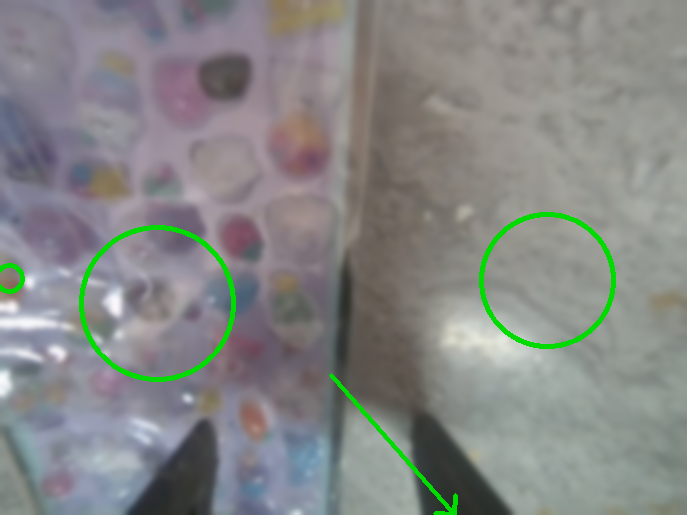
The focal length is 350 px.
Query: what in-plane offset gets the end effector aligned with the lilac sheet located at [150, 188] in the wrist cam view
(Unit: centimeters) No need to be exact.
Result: 4 cm left, then 6 cm up.
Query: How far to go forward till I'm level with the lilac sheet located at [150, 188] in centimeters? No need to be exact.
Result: 1 cm.
